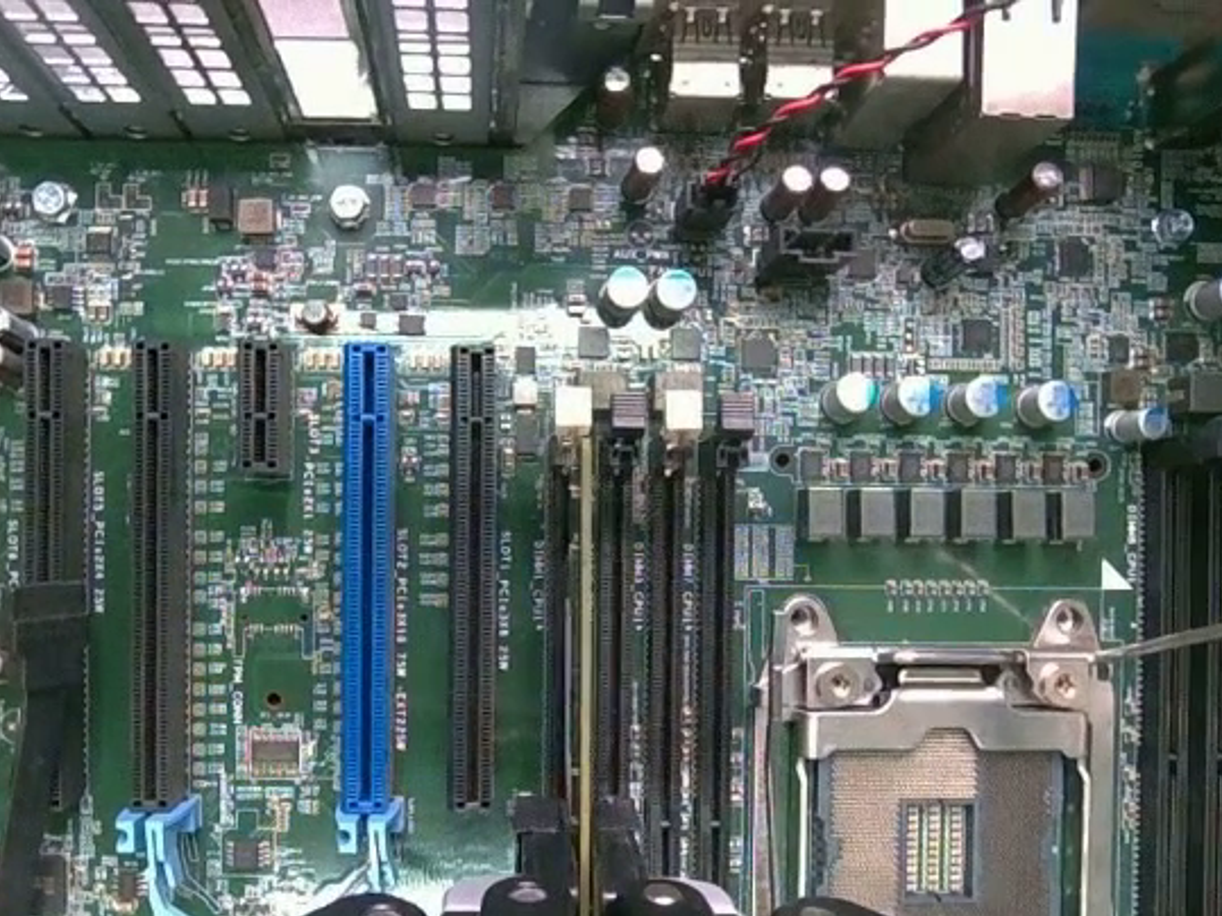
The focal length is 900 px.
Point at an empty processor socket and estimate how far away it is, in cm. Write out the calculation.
Position in the image: (939, 828)
Endpoints: (787, 791), (1114, 791)
Apparent size = 1114 - 787 = 327 px
True size ~ 6.9 cm
Depth = focal length * true size / apparent size = 900 * 6.9 / 327 = 19.0 cm
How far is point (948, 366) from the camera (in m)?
0.185
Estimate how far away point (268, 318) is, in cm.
18.0
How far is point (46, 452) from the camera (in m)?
0.172
